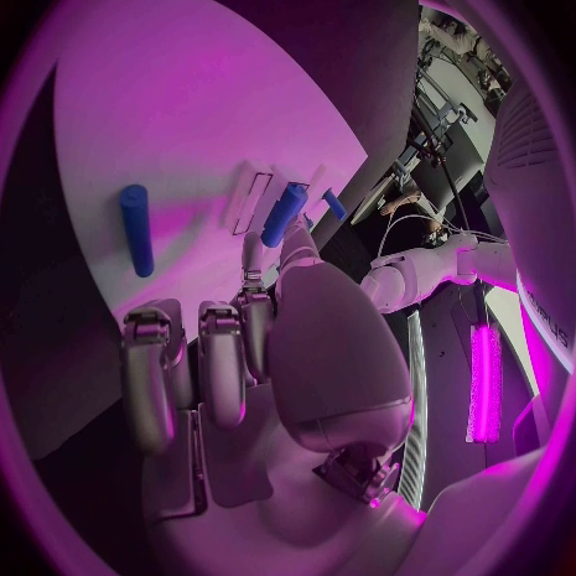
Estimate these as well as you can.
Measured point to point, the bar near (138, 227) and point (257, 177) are eighty millimetres apart.
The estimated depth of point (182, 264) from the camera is one hundred thirty-two millimetres.
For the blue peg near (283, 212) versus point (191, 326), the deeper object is point (191, 326).
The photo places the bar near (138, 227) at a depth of fifty-nine millimetres.
